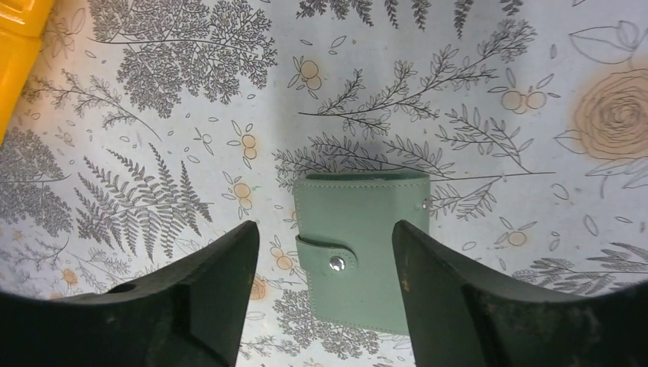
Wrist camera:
- If this photo were printed and then turned round through a half circle, which side would the yellow bin at pixel (x=21, y=38) be on, right or left?
= right
- To put the yellow bin at pixel (x=21, y=38) dead centre, is aiming the camera a bit more to the right the correct fix?
= no
